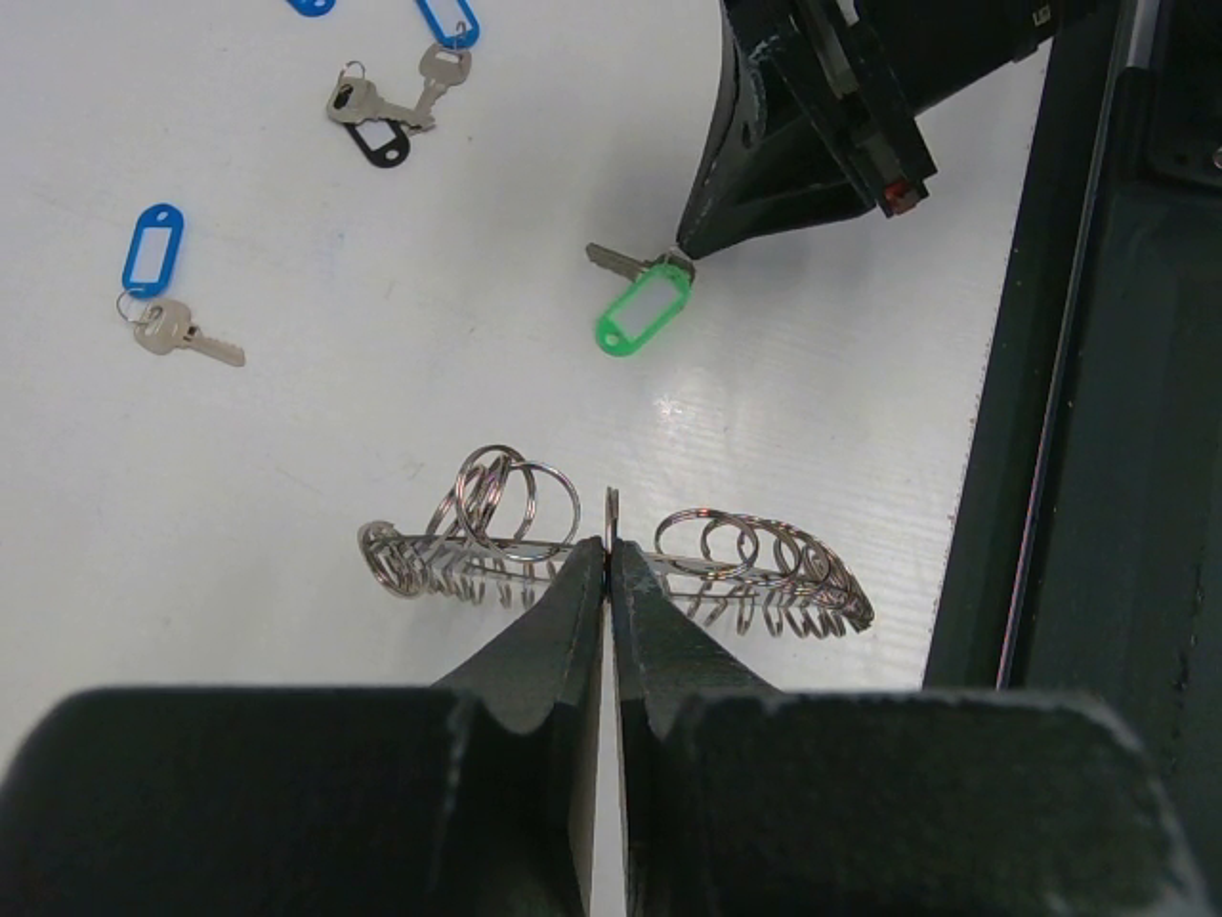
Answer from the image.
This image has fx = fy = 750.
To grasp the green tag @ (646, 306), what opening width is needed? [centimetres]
The real-world width of the green tag @ (646, 306) is close to 2.2 cm.
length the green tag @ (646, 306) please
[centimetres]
At its longest, the green tag @ (646, 306) measures roughly 5.1 cm.
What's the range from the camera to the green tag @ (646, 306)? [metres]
The green tag @ (646, 306) lies at roughly 0.336 m from the camera.
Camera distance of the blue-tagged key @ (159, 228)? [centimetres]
From the viewpoint of this photo, the blue-tagged key @ (159, 228) is 34.5 cm away.
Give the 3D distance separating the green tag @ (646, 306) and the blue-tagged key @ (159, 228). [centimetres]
The green tag @ (646, 306) and the blue-tagged key @ (159, 228) are 23.0 cm apart.
